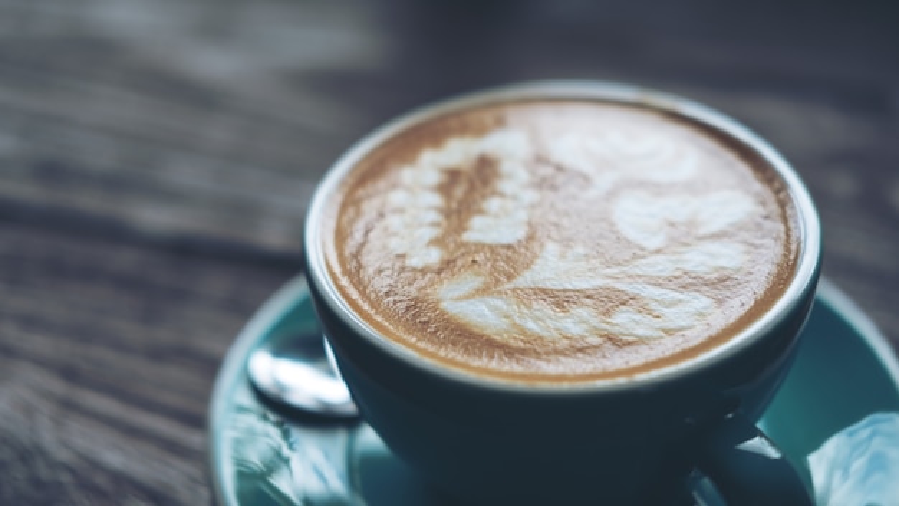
Distance from the metal spoon at (300,375) to the latte at (557,237) in centimetres? Tell me briefly. ~6.6 cm
Actual length of the latte, please. [centimetres] Tell me briefly. Roughly 9.0 cm at its longest.
What's the distance to the metal spoon from the camera position in centimetres? Answer in a sentence. It's 28.1 cm away.
Estimate depth: the latte. [centimetres] Tell me briefly. Maybe 25.3 cm.
